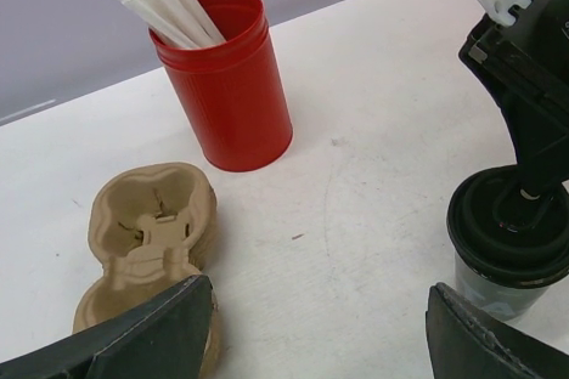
The distance from the fingertips to the top round black plastic lid near (520,242) is 20.5 cm.
With respect to the fingers, the cup near (226,83) is located on the left.
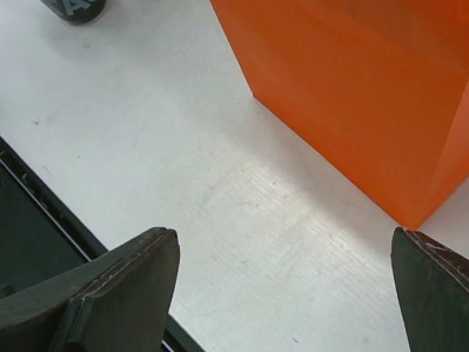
The distance from the fingertips to the paper bag near (396,8) is 9.9 cm.
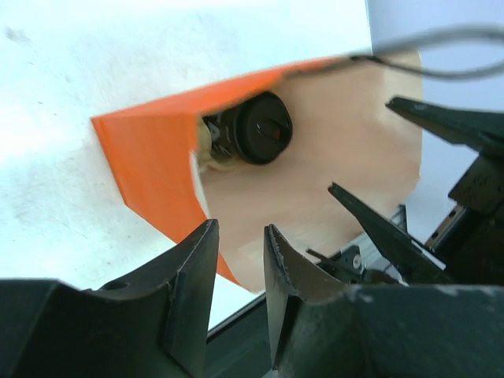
The distance from the fingertips to the round black lid near (263,124) is 23.8 cm.
